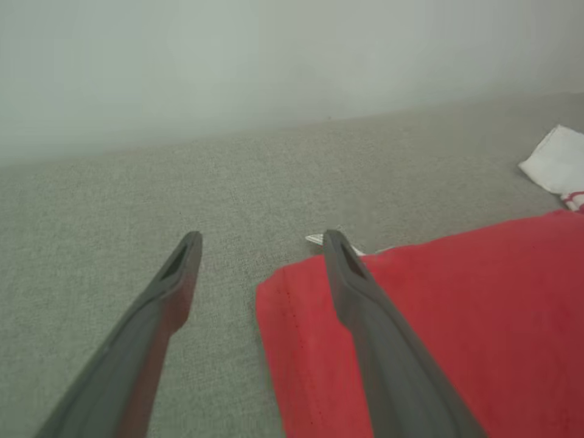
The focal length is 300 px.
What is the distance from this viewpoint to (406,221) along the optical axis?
0.744 feet

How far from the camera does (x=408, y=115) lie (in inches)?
13.92

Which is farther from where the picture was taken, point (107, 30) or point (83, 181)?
point (107, 30)

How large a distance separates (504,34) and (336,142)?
37.8cm

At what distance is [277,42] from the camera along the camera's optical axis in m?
0.35

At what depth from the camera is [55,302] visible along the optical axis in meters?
0.16

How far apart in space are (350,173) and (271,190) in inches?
2.86

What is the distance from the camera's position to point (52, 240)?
0.598 feet

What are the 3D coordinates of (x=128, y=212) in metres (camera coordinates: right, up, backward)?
(-0.118, 0.005, -0.204)

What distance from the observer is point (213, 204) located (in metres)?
0.22

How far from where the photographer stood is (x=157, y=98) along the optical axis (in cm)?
35.5

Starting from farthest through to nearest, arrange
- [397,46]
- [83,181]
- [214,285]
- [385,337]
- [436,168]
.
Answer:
[397,46] > [436,168] > [83,181] > [214,285] > [385,337]

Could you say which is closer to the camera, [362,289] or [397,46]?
[362,289]

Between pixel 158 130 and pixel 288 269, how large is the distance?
0.32 m

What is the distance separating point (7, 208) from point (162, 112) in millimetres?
222

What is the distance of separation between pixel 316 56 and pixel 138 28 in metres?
0.22

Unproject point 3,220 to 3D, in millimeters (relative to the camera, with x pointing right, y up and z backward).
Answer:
(-210, -2, -191)

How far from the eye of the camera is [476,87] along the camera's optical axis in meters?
0.52

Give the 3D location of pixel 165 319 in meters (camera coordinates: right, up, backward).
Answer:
(-0.033, -0.026, -0.074)

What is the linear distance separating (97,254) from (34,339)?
2.22 inches

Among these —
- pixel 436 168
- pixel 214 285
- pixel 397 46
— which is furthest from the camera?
pixel 397 46

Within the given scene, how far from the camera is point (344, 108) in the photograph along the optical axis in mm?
466

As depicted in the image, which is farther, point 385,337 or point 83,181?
point 83,181
